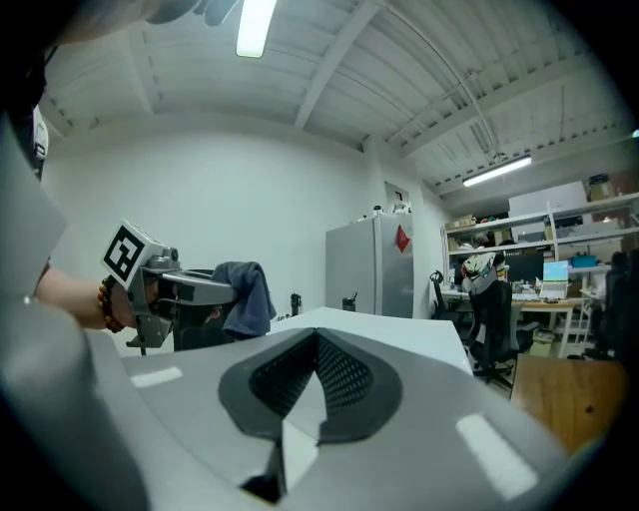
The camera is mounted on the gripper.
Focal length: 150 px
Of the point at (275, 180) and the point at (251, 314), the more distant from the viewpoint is the point at (275, 180).
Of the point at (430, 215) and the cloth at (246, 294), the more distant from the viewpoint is the point at (430, 215).
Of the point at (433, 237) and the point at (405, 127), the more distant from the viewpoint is the point at (433, 237).
